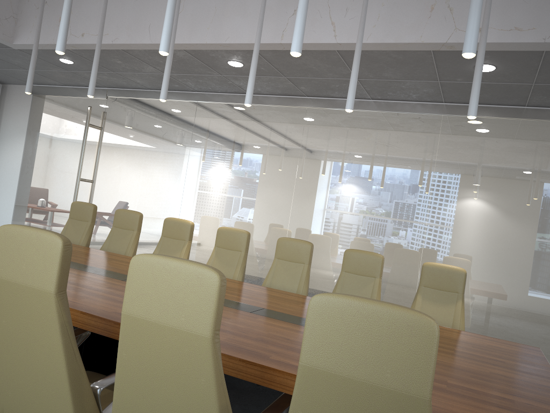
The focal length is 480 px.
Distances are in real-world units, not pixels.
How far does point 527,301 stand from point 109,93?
7.65 metres

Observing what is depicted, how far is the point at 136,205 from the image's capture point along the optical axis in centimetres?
848

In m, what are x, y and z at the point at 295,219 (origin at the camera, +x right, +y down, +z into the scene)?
(0.31, 0.20, 7.28)

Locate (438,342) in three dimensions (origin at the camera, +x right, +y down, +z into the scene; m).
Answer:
(0.50, 0.42, 1.47)

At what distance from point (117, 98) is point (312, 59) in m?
4.69

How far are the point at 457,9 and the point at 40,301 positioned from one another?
4285 millimetres

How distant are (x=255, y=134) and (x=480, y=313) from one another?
4.19 meters

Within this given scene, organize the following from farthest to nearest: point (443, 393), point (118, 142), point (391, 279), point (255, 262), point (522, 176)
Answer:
1. point (118, 142)
2. point (255, 262)
3. point (391, 279)
4. point (522, 176)
5. point (443, 393)

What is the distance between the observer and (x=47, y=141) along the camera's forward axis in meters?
9.46

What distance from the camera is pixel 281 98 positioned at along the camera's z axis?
24.6 ft

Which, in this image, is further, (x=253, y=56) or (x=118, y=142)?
(x=118, y=142)

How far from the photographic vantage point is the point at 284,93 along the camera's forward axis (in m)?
7.31

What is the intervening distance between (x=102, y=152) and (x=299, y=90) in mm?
4082

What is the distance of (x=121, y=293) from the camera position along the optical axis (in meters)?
3.47

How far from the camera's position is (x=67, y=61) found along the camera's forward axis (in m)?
7.33

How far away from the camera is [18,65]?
819cm

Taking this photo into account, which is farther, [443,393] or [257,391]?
[257,391]

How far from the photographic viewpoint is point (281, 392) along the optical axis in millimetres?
4464

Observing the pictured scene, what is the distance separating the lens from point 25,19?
22.3 ft

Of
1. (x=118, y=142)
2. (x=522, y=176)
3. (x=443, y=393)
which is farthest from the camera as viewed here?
(x=118, y=142)

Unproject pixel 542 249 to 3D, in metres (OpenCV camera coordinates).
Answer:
(3.35, 0.53, 5.95)

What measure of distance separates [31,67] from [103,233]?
370cm

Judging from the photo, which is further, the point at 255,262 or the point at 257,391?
the point at 255,262
